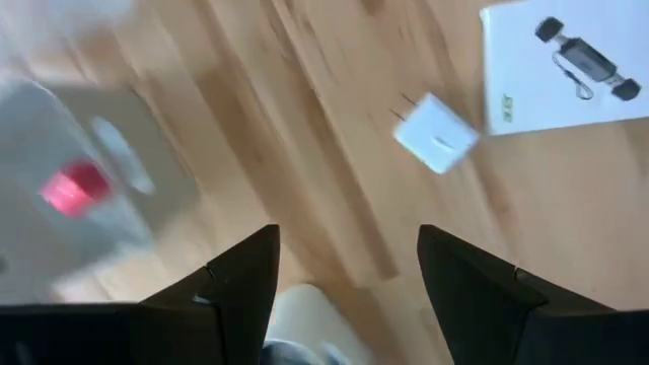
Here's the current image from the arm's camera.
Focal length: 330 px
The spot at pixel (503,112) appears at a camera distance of 22.2 cm.
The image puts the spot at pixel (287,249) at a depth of 30.7 cm.
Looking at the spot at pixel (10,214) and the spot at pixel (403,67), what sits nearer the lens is the spot at pixel (403,67).
